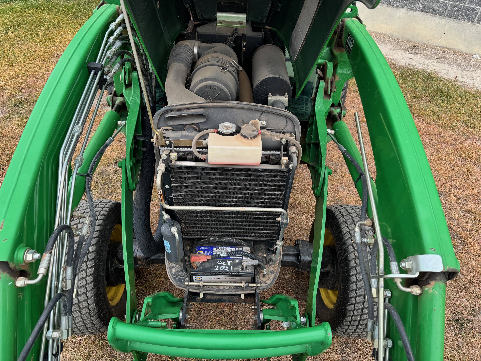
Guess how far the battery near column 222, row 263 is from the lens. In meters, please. 1.605 meters
